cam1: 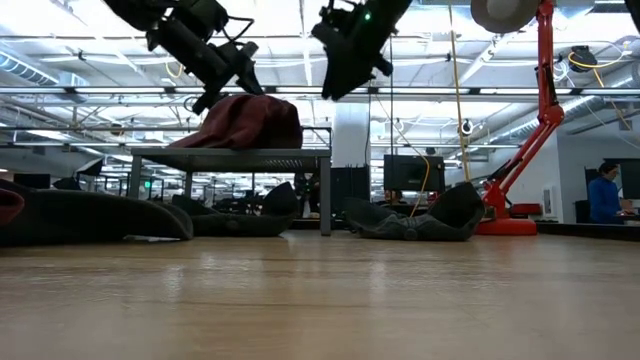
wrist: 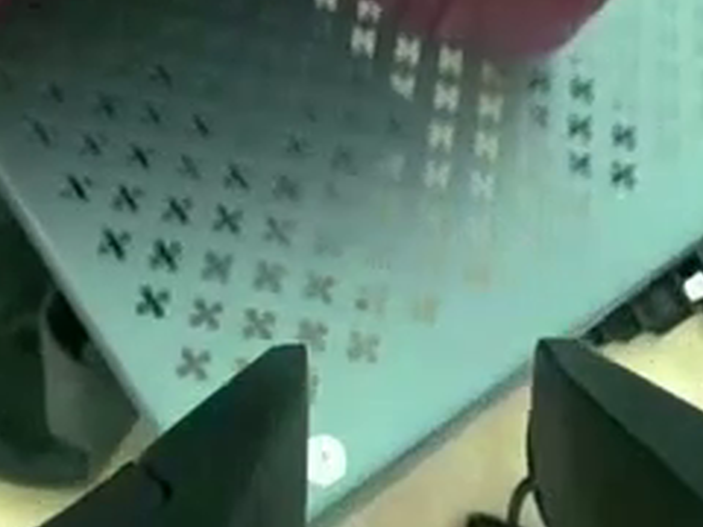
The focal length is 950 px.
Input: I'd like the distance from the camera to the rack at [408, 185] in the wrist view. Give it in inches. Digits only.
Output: 8.7
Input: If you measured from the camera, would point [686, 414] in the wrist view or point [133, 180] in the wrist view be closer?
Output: point [686, 414] in the wrist view
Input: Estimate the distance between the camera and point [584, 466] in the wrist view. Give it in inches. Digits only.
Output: 3.5
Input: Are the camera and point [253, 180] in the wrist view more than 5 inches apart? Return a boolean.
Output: True
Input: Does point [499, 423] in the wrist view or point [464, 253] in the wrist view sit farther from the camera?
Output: point [499, 423] in the wrist view
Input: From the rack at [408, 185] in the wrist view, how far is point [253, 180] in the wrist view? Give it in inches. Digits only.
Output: 1.4
